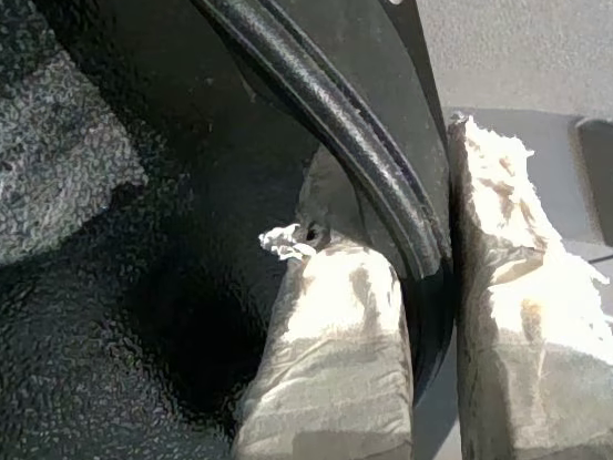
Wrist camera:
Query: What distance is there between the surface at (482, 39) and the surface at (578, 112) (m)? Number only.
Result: 0.080
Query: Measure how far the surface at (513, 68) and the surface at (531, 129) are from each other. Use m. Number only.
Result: 0.064
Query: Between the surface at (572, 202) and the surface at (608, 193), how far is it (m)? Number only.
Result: 0.030
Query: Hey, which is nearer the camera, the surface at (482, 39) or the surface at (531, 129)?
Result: surface at (482, 39)
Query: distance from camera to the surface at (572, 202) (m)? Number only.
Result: 0.495
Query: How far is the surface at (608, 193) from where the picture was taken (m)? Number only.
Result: 0.470
